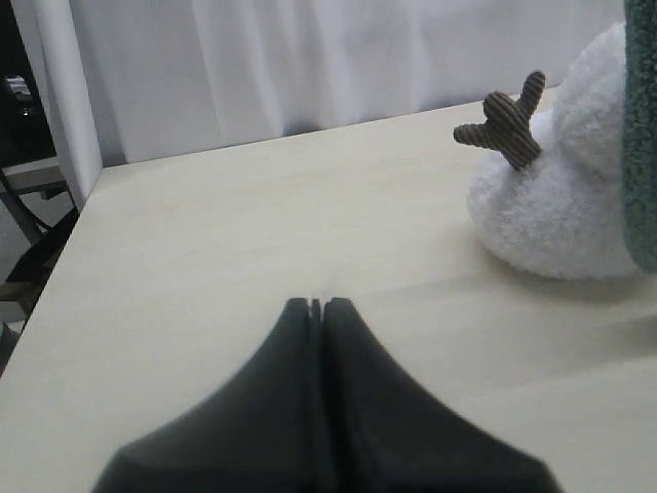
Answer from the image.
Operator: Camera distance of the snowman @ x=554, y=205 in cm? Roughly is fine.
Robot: Approx. 34 cm
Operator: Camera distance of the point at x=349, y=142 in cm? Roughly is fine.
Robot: Approx. 64 cm
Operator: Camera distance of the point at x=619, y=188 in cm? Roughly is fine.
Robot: Approx. 32 cm
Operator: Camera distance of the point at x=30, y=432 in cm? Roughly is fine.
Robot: Approx. 33 cm
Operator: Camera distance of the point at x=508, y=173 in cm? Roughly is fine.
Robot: Approx. 36 cm
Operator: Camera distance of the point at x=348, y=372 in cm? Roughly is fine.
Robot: Approx. 8 cm
